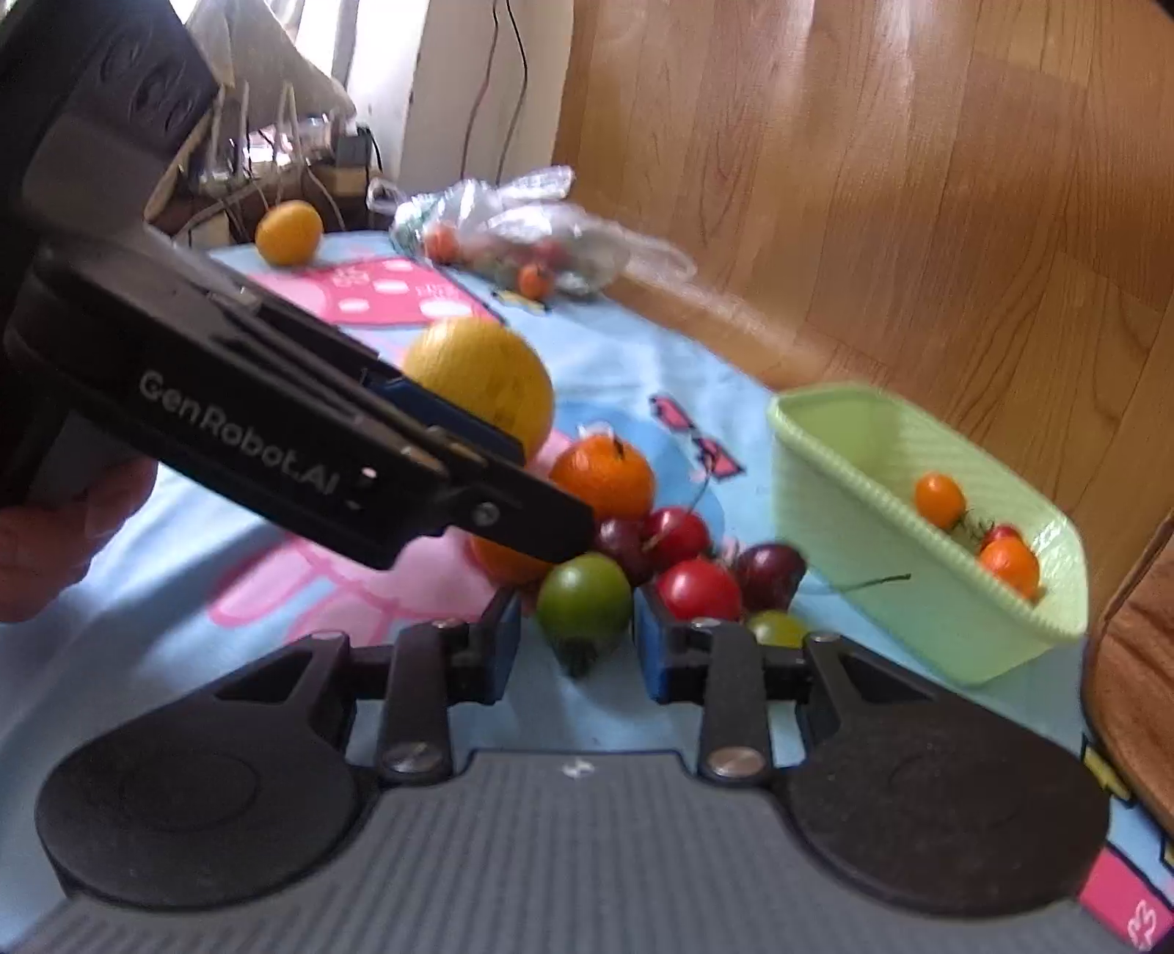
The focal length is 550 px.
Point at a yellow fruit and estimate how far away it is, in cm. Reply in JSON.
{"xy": [475, 362], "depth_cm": 20.3}
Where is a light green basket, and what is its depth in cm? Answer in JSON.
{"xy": [984, 627], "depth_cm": 15.3}
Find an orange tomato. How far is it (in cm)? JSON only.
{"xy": [939, 498], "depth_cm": 26.5}
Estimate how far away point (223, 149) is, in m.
0.568
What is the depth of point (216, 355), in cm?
6.4
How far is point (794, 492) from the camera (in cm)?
21.7
